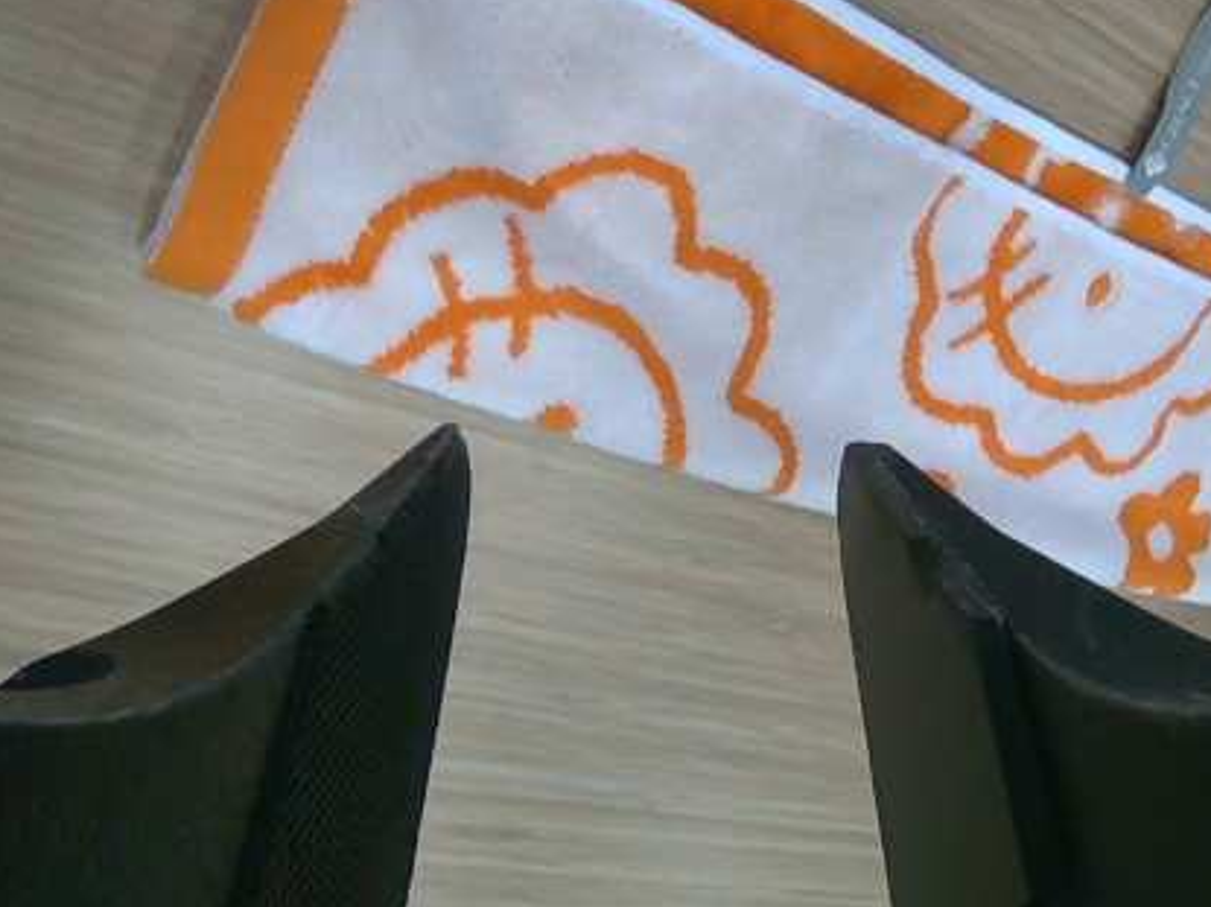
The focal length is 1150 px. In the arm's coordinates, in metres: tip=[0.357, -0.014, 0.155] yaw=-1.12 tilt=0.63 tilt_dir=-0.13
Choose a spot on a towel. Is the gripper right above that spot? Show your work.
Towel: at (547, 158)
Spot straight below the gripper: (445, 191)
Gap right in the image ≈ 0.025 m
Gap up in the image ≈ 0.006 m
Image right, in the arm's axes = (cos(yaw), sin(yaw)) = (cos(-1.12), sin(-1.12)) = (0.436, -0.900)
Image up, in the arm's axes = (-sin(yaw), cos(yaw)) = (0.900, 0.436)
Move = gap right * image right + gap up * image up = 0.025 * (0.436, -0.900) + 0.006 * (0.900, 0.436) = (0.016, -0.020) m
New position = tip + move = (0.357, -0.014) + (0.016, -0.020) = (0.373, -0.034) m
Length of the move = sqrt(0.016^2 + (-0.020)^2) = 0.026 m
Lined up (within 0.02 m)? 0.026 >= 0.02, so no
